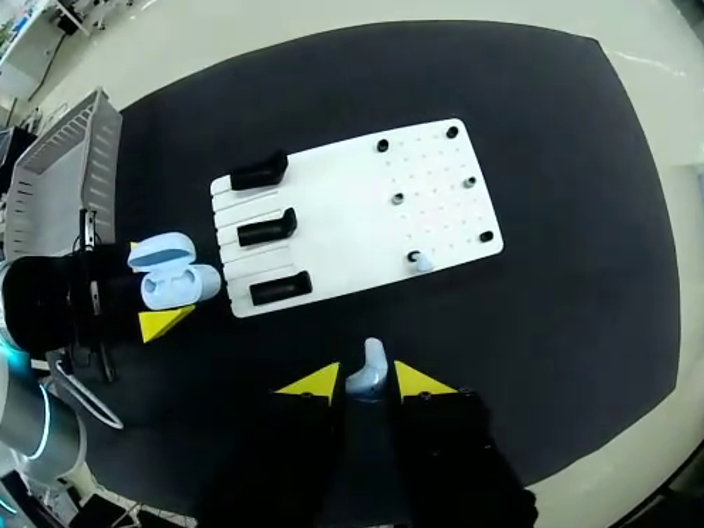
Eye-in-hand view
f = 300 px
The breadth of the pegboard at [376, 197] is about 15.6 cm.
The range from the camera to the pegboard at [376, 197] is 30.2 cm.
